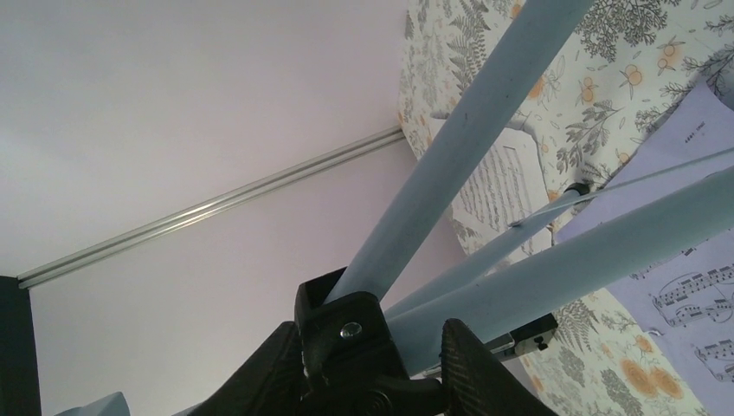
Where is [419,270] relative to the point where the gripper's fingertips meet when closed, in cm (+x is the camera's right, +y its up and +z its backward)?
(11.3, -10.0, -74.5)

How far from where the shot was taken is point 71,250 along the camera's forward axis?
81.8 cm

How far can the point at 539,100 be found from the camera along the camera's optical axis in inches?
14.63

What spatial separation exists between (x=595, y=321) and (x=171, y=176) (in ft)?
2.442

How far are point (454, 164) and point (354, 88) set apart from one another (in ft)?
2.170

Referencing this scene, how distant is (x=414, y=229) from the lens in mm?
103

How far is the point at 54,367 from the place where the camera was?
79.1 centimetres

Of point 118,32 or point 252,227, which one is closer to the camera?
point 118,32

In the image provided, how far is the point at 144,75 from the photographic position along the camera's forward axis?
0.503 m

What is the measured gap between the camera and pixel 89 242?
82.0 centimetres

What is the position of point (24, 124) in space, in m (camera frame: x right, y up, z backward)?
(-0.460, 0.116, -0.492)

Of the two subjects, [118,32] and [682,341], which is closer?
[682,341]

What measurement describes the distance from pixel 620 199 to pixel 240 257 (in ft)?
2.464

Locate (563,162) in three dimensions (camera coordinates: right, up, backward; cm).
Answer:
(19.8, 4.9, -37.5)

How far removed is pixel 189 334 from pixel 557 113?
815 mm

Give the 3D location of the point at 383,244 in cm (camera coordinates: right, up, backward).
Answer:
(0.4, -0.9, -10.4)

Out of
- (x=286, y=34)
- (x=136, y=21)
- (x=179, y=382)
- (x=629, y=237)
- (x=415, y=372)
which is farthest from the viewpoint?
(x=179, y=382)

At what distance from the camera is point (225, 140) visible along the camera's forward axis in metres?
0.699

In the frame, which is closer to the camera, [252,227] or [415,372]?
[415,372]

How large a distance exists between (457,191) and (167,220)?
903mm

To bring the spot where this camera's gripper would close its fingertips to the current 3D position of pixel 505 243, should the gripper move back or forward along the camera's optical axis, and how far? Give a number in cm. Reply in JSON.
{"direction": "forward", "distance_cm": 13.8}

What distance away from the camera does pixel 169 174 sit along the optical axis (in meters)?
0.722

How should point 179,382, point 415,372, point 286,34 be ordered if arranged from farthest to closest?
point 179,382
point 286,34
point 415,372

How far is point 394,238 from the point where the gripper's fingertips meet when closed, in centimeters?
2.8

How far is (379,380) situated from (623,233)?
0.098m

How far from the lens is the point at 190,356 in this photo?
2.599 ft

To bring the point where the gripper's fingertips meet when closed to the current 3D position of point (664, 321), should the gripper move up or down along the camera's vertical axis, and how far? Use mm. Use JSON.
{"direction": "down", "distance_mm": 62}
